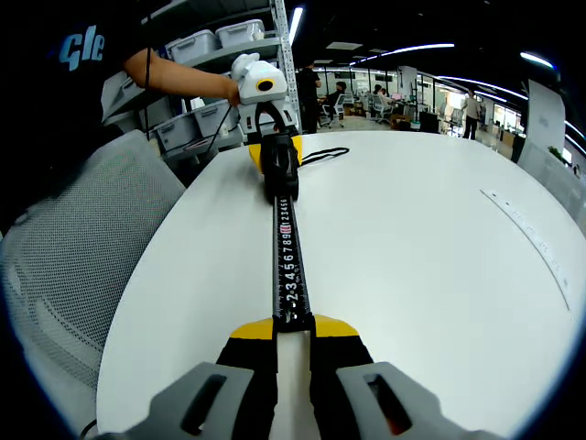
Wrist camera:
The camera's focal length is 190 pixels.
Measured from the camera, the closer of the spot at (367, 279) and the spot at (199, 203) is the spot at (367, 279).
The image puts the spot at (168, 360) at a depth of 102 mm.
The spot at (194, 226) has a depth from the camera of 247 mm.
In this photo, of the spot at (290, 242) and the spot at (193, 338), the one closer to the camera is the spot at (193, 338).
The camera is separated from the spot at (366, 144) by 446 mm.
